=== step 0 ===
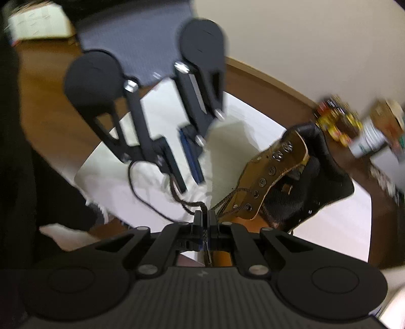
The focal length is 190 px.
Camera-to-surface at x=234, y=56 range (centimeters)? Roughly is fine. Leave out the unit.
151
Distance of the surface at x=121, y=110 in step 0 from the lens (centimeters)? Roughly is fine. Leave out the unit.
113
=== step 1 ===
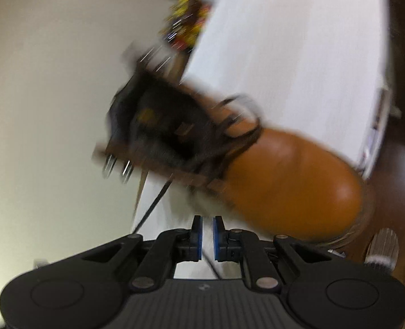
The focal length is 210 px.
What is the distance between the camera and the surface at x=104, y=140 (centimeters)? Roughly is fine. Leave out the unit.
152
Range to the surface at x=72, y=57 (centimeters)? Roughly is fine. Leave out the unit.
119
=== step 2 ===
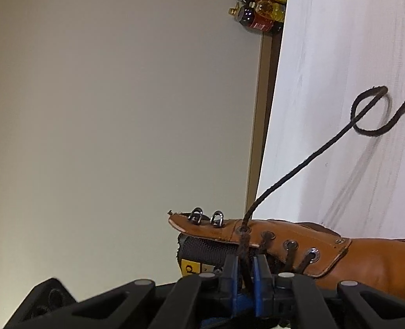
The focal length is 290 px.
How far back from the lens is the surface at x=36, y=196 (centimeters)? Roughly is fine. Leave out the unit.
160
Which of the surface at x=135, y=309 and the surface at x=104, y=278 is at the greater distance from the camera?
surface at x=104, y=278
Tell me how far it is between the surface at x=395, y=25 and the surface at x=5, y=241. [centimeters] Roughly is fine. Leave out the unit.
210
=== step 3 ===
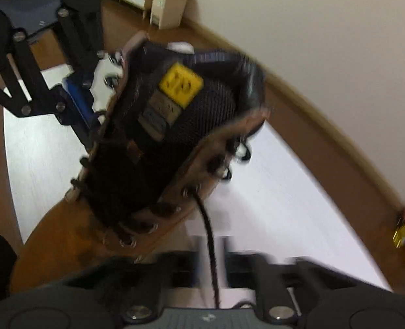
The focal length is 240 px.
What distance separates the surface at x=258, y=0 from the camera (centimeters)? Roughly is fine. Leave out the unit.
150
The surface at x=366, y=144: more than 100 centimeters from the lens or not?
Yes.
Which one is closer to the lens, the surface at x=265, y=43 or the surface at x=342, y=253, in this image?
surface at x=342, y=253
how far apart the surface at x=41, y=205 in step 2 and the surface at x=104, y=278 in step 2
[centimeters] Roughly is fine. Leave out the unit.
64
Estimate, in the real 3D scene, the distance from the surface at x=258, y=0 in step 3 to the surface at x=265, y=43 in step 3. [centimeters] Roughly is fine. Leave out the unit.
35
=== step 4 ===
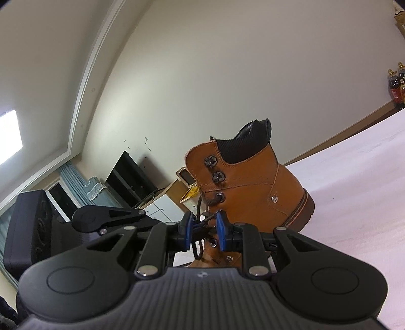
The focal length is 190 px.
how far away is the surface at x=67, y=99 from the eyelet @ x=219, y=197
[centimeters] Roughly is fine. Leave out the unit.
373
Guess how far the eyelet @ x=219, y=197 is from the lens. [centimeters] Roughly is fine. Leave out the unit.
19
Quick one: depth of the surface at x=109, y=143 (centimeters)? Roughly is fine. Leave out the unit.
325
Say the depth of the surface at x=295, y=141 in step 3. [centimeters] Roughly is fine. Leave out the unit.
144
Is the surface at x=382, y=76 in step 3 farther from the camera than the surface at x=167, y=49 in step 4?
No.
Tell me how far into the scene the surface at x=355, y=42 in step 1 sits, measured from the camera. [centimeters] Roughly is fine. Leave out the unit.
15
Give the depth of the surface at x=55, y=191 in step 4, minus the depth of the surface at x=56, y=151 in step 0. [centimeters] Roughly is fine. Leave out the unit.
319
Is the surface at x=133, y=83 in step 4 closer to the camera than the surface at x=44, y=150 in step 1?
No.
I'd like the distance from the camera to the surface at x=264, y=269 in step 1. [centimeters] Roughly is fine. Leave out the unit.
6
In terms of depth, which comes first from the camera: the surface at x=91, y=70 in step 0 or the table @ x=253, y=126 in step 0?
surface at x=91, y=70 in step 0
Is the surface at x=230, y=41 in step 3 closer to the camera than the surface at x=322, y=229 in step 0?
No.
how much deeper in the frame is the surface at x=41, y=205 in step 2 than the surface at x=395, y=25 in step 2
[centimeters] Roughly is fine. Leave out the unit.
140
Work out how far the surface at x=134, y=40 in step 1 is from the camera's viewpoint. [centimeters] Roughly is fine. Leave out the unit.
144
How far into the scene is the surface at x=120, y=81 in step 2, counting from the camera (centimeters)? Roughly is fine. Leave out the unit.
166
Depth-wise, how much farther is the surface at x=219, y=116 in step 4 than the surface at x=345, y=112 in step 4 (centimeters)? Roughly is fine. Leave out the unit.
66
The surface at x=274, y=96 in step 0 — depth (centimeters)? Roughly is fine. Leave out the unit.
162
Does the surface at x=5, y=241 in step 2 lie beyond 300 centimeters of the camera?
No.
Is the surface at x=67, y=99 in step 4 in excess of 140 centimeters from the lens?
Yes.
